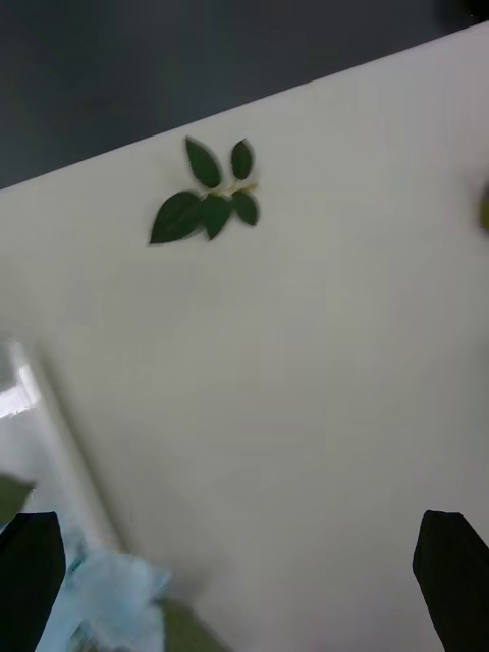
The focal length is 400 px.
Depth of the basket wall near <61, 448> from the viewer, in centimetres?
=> 32.2
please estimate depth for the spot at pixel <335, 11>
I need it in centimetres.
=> 176.8
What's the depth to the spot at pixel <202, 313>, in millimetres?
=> 410
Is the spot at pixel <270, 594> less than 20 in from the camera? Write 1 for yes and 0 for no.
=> 1
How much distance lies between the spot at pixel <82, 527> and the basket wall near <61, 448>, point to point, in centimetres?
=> 6.2
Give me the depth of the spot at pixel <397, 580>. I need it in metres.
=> 0.350
